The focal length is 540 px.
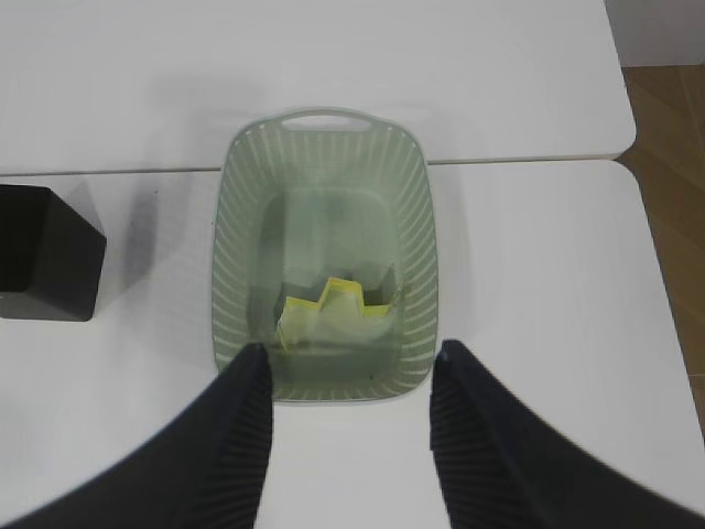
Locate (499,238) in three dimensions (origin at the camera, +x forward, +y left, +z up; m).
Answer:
(0.482, -0.129, 0.004)

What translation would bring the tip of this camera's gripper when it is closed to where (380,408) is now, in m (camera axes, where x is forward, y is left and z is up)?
(0.309, -0.022, -0.106)

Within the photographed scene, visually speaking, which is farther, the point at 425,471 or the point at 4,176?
the point at 4,176

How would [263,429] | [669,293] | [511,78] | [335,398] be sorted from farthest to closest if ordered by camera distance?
[669,293]
[511,78]
[335,398]
[263,429]

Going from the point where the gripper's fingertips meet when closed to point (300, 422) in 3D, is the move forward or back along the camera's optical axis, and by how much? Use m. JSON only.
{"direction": "forward", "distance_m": 0.303}

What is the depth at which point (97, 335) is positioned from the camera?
1.442 feet

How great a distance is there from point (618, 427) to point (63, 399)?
437 millimetres

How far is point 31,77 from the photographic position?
1.688ft

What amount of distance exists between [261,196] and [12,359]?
0.235 metres

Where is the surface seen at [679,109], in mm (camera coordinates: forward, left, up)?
(1350, -803, 331)

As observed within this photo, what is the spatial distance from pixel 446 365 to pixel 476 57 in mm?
499

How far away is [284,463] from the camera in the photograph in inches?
16.31

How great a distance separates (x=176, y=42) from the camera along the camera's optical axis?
0.535 m

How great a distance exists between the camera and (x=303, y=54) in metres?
0.538

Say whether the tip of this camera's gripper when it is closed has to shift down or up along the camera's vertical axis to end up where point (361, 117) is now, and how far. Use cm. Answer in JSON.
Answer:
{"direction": "up", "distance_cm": 12.1}

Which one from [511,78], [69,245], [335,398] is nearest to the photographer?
[335,398]

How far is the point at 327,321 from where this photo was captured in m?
0.451

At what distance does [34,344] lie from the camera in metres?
0.435

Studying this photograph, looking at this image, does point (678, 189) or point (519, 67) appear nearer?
point (519, 67)

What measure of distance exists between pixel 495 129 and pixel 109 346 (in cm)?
39.1

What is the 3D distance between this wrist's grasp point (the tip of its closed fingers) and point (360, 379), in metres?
0.327

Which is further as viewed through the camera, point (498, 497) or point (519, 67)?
point (519, 67)

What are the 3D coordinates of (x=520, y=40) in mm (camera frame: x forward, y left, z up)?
(553, -168, 206)

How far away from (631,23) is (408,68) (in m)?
0.941

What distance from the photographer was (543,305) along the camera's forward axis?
464 millimetres

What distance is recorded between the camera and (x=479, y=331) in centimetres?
45.5

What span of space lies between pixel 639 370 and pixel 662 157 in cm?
104.2
